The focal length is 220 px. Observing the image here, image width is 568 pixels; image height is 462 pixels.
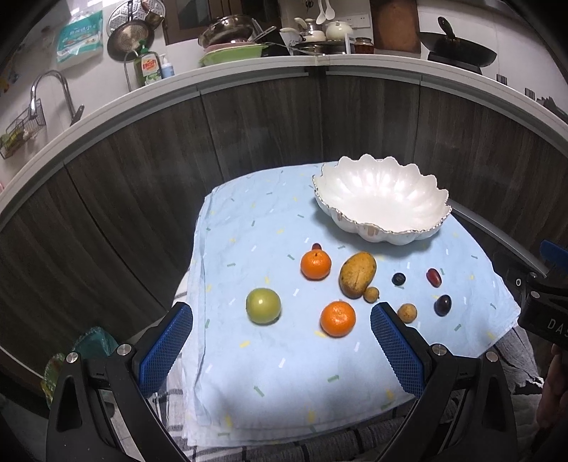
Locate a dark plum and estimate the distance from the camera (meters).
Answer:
(443, 305), 0.235 meters

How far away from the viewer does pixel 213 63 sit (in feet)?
2.212

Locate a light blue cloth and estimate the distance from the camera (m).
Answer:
(284, 355), 0.245 m

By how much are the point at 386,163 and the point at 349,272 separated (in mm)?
330

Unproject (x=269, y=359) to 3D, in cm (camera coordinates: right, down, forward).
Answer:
(-1.5, 14.6, 24.3)

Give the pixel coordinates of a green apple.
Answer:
(263, 306)

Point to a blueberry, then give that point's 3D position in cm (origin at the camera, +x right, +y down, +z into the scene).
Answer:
(398, 279), at (17.6, 5.7, 29.1)

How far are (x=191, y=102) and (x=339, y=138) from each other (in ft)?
1.746

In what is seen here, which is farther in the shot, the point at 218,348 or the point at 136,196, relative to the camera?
the point at 136,196

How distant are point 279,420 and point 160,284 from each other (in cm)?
62.7

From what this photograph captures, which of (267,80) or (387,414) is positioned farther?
(267,80)

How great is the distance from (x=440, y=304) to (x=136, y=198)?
2.249 feet

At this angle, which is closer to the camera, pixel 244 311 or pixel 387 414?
pixel 387 414

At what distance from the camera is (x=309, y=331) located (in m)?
0.267

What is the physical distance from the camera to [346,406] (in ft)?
0.612

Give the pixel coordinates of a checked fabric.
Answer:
(249, 451)

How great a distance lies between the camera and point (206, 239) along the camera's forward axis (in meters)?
0.415

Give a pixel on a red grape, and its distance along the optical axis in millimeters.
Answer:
(434, 277), 277 millimeters

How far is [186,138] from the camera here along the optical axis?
49.1 cm

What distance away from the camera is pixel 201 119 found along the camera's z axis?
48.9cm

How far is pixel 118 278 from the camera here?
53.4 centimetres

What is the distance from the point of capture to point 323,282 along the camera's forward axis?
32.2 cm

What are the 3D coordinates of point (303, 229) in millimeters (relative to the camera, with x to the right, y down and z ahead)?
(42, -22, 412)
